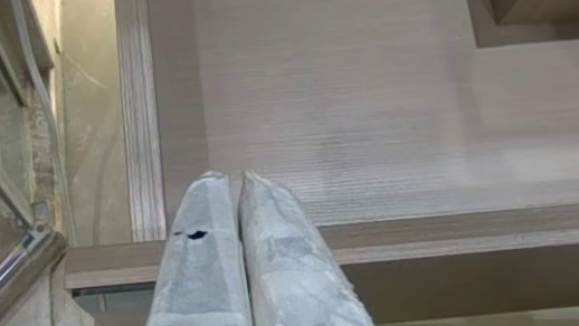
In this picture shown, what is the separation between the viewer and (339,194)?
0.50 metres

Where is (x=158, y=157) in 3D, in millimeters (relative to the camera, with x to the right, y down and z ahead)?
(-66, -2, 355)

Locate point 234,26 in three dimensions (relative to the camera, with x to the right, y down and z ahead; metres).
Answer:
(-0.042, -0.096, 0.532)

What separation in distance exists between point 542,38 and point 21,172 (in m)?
0.46

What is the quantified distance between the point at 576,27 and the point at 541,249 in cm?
29.6

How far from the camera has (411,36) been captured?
55.2cm

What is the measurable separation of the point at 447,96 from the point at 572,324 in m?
0.35

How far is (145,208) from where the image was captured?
32.7 cm

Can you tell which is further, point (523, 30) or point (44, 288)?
point (44, 288)

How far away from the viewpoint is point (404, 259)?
0.32 meters

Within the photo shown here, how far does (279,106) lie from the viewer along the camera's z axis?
1.695 ft

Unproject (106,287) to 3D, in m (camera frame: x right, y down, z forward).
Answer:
(-0.069, 0.047, 0.263)

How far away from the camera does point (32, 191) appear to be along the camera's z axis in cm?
68.8

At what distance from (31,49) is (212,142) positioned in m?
0.28

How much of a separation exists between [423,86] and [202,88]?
0.508 feet

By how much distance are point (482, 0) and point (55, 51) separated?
0.43m

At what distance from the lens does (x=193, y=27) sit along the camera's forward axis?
52.6cm

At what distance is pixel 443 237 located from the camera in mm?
323

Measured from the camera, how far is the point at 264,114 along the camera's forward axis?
0.51 metres
